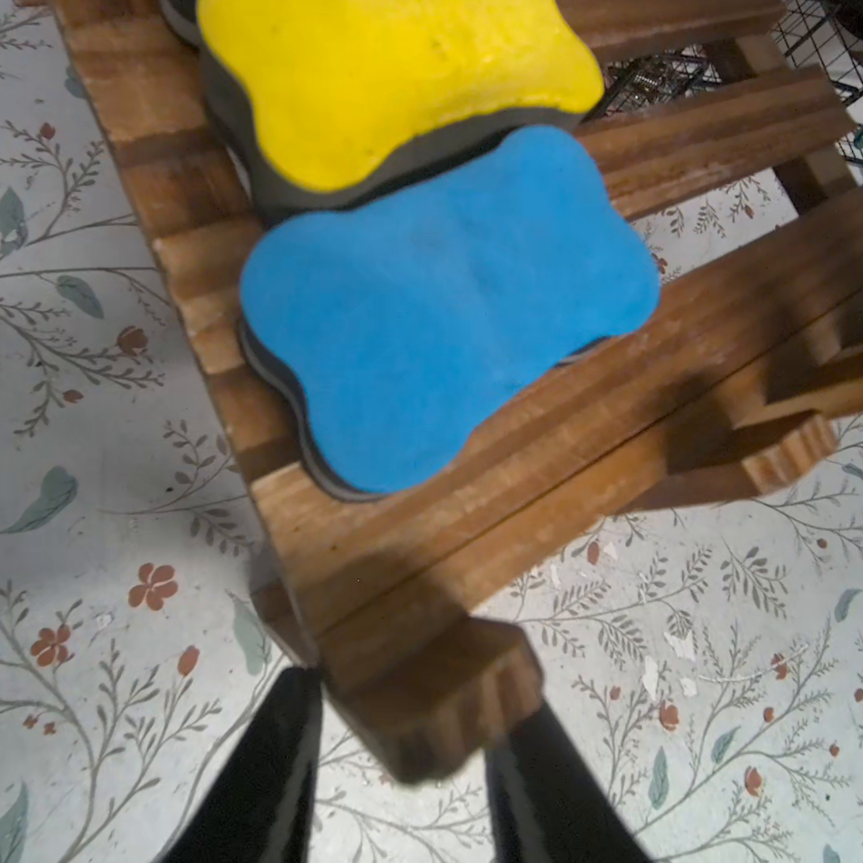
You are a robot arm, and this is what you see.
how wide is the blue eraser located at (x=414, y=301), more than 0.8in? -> Yes.
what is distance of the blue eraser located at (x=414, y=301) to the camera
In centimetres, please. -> About 8.2cm.
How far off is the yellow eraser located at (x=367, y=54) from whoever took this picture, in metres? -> About 0.090m.
